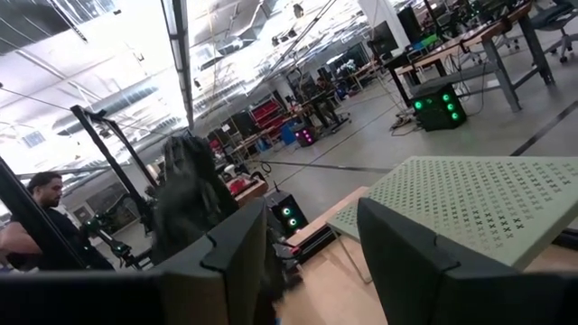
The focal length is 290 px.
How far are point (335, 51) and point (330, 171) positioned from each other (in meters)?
2.576

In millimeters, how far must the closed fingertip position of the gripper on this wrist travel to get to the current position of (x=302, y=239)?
775

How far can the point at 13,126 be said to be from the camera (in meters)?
3.771

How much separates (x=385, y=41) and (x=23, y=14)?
11.371ft

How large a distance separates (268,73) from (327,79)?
1126 millimetres

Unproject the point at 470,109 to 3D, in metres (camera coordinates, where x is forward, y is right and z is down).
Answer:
(3.450, 2.158, -0.599)

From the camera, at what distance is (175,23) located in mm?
2792

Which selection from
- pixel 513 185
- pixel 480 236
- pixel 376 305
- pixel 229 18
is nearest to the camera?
pixel 480 236

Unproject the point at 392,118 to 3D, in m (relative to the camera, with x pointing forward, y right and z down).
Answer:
(4.811, 1.716, -0.683)

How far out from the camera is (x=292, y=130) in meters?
5.643

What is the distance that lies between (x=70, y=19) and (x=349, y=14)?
14.269ft

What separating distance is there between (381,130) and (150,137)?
149.39 inches

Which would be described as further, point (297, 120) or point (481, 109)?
point (297, 120)

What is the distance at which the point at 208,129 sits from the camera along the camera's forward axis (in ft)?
17.259

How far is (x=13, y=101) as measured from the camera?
11.063 feet

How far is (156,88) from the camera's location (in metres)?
4.638

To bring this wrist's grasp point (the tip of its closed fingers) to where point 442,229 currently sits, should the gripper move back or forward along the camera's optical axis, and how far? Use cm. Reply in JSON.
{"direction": "forward", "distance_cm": 24.4}

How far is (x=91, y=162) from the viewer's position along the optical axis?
14.504 feet

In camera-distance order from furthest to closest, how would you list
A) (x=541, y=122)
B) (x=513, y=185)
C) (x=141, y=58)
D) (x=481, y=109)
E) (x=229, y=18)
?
(x=229, y=18) → (x=141, y=58) → (x=481, y=109) → (x=541, y=122) → (x=513, y=185)

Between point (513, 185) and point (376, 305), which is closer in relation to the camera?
point (513, 185)

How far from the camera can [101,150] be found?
184.3cm

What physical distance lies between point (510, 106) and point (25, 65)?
503.0cm

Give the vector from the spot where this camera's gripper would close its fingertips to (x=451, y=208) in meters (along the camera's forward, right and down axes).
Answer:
(0.271, 0.202, 0.044)

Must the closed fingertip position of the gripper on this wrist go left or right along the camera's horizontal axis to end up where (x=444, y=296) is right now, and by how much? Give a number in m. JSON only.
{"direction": "right", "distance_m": 0.021}

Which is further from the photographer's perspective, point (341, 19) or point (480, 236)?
point (341, 19)

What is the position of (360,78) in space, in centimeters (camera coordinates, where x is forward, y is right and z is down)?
(561.9, 139.7, -157.6)

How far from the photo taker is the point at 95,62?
363.2 centimetres
